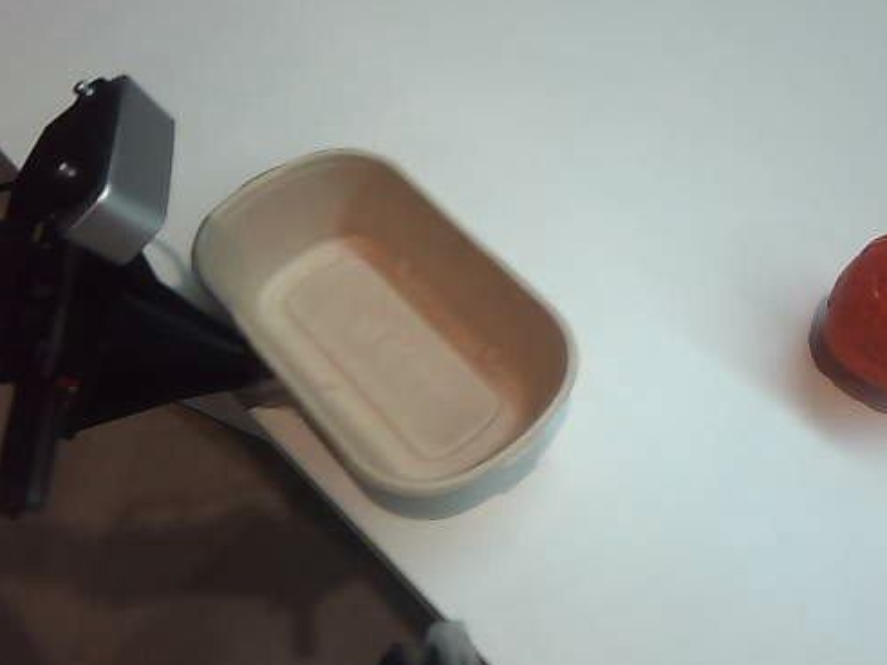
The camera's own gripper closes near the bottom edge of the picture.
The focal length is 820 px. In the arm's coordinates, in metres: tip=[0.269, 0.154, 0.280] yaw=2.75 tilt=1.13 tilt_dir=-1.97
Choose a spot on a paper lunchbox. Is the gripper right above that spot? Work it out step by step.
Paper lunchbox: pixel (542, 331)
Where the gripper would land: below the image
Offset right in the image ≈ 0.029 m
Offset up in the image ≈ 0.194 m
Image right, in the arm's axes = (cos(yaw), sin(yaw)) = (cos(2.75), sin(2.75)) = (-0.924, 0.382)
Image up, in the arm's axes = (-sin(yaw), cos(yaw)) = (-0.382, -0.924)
Move = offset right × image right + offset up × image up = 0.029 × (-0.924, 0.382) + 0.194 × (-0.382, -0.924) = (-0.101, -0.168) m
Goal = tip + move = (0.269, 0.154) + (-0.101, -0.168) = (0.168, -0.014) m
Distance to move = √((-0.101)² + (-0.168)²) = 0.196 m
Lined up (within 0.02 m)? 0.196 ≥ 0.02, so no
